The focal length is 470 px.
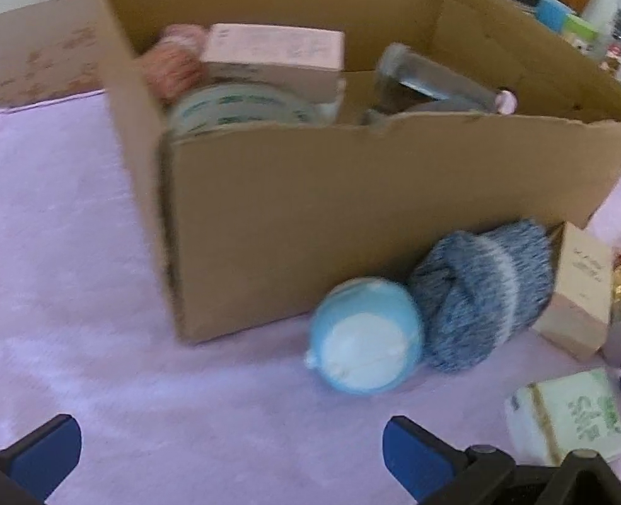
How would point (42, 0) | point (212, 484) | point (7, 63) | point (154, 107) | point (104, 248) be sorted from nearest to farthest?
1. point (154, 107)
2. point (212, 484)
3. point (104, 248)
4. point (7, 63)
5. point (42, 0)

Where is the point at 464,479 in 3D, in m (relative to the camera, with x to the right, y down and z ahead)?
(0.031, 0.042, 0.080)

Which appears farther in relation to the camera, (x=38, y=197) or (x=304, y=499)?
(x=38, y=197)

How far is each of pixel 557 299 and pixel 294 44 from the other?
20.1cm

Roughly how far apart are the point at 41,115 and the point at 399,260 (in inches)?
10.80

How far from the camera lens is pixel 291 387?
0.19 metres

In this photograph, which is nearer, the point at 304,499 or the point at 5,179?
the point at 304,499

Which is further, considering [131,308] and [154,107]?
[131,308]

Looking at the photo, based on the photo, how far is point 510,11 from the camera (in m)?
0.31

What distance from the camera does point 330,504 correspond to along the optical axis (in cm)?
16.4

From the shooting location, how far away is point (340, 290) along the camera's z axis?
18.4 centimetres

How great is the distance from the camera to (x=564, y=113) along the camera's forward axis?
0.30 m

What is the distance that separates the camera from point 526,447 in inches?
7.18

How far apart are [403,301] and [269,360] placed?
0.06m

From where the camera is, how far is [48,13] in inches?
17.57

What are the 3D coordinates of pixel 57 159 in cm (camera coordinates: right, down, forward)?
(-15.9, -6.4, 26.6)

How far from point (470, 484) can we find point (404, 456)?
0.04m

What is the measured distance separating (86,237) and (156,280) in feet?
0.17

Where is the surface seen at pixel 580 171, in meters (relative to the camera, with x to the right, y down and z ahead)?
(0.144, -0.046, 0.218)

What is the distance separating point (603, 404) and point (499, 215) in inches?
4.21

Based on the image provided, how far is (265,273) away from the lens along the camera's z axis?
0.17 meters

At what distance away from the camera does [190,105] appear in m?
0.24

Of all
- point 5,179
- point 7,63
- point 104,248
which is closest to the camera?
point 104,248
